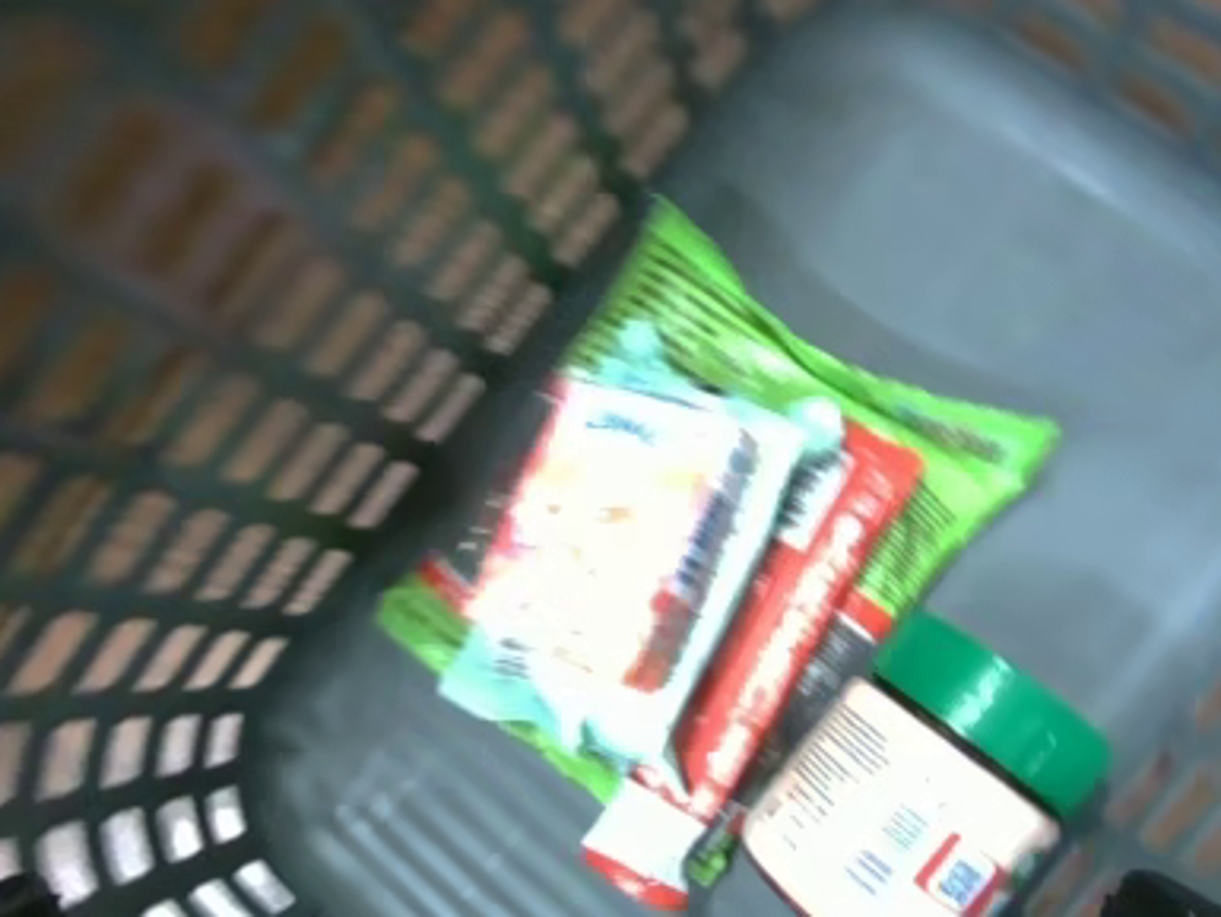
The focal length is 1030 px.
For a two-finger grasp, how wide is the ribbed green lid?
2.2 cm, roughly.
Roughly how long would you say the ribbed green lid is?
It comes to about 6.3 cm.
Which one's nearer, the green packet or the ribbed green lid?
The ribbed green lid sits closer.
